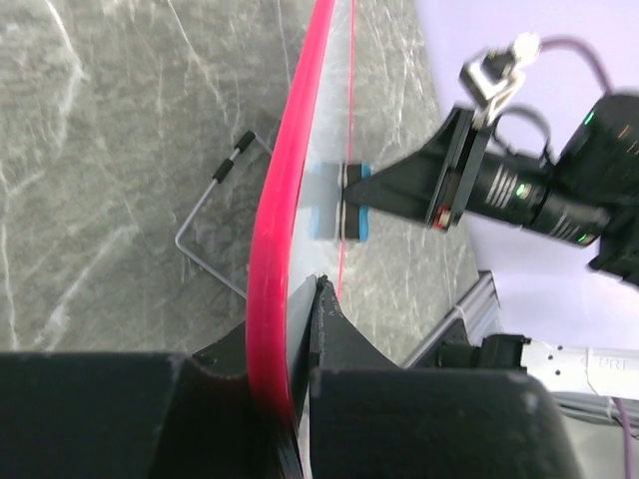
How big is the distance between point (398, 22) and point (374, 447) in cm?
77.7

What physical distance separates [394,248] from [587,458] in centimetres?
59.5

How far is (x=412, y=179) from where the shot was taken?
1.072ft

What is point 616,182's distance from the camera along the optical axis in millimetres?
266

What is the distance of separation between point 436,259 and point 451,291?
0.078 metres

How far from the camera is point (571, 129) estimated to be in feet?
2.236

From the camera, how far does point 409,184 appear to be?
328mm

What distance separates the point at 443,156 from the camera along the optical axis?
31.6cm

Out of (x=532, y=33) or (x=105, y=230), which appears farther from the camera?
(x=532, y=33)

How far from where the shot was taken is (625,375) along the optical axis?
0.459 m

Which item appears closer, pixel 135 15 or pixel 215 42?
pixel 135 15

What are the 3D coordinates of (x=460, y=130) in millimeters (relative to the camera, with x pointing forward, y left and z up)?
(305, -112, 88)

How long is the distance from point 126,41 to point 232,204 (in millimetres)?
170

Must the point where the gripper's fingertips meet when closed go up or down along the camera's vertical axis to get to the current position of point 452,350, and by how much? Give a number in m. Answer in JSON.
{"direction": "down", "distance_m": 0.163}

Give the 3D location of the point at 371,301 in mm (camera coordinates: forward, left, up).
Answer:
(554, -76, -85)

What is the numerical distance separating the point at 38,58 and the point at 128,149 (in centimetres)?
8.6

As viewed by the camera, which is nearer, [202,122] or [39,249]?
[39,249]

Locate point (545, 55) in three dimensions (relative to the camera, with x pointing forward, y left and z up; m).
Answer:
(0.670, -0.395, 0.324)

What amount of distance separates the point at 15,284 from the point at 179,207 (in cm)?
13.8

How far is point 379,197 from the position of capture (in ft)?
1.107

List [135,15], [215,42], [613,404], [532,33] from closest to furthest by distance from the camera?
1. [135,15]
2. [215,42]
3. [532,33]
4. [613,404]

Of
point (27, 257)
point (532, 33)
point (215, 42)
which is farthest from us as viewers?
point (532, 33)

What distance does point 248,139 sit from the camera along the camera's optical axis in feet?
1.386

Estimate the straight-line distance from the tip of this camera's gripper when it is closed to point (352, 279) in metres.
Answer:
0.385

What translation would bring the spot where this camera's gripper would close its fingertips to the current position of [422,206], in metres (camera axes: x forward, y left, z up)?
(0.178, -0.094, 0.048)

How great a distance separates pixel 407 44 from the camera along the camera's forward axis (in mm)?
697

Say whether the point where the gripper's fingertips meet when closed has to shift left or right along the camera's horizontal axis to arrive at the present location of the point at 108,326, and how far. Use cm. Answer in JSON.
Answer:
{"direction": "left", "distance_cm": 16.1}
